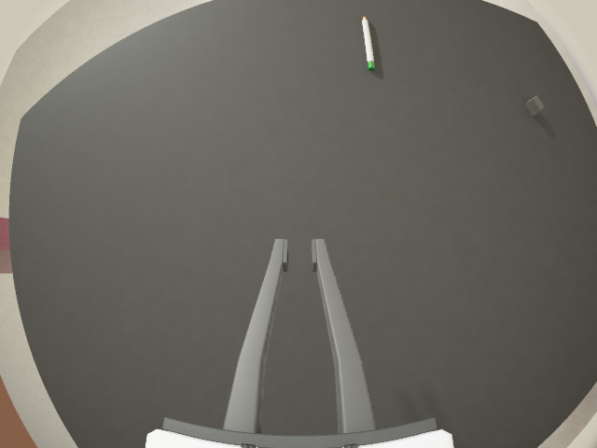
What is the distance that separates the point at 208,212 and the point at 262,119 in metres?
0.11

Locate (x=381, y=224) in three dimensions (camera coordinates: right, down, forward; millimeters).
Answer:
(82, 0, 236)

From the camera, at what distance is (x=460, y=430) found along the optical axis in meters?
0.21

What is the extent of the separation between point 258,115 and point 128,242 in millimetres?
205

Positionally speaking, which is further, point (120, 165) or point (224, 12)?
point (224, 12)

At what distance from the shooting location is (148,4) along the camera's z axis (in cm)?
136.8

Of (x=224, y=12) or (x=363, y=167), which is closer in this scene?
(x=363, y=167)

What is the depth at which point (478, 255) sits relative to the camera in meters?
0.23

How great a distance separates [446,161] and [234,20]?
34.4cm

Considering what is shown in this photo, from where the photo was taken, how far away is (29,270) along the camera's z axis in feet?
0.76

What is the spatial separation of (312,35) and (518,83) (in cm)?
36.4

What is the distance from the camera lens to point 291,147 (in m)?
0.24

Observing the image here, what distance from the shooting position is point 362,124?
0.807ft

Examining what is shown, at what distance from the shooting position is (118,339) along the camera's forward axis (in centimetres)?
22.4

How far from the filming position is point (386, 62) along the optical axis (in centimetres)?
25.5

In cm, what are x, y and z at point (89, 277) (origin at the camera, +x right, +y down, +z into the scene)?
(-26.7, 6.8, 23.0)
